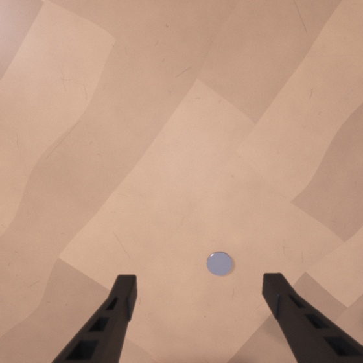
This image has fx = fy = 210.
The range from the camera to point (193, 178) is 6.3 in.
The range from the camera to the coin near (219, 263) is 6.7 in.
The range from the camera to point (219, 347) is 7.3 in.
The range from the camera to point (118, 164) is 6.3 in.
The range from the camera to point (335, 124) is 6.0 in.
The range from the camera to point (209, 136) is 6.1 in.
